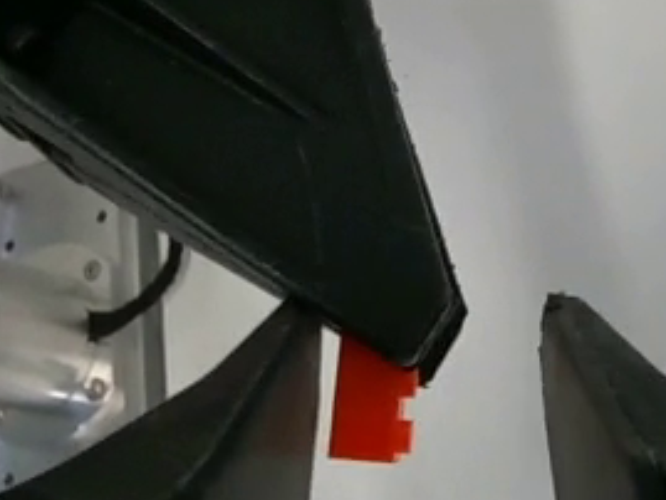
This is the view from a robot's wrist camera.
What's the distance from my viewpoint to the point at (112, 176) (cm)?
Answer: 15.8
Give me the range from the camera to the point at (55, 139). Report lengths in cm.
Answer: 15.9
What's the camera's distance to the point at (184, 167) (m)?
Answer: 0.144
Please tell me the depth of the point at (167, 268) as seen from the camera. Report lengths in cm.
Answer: 47.9
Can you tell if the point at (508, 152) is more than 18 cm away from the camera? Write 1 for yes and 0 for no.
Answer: 1
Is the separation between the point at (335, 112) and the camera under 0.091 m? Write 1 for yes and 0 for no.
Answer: 0
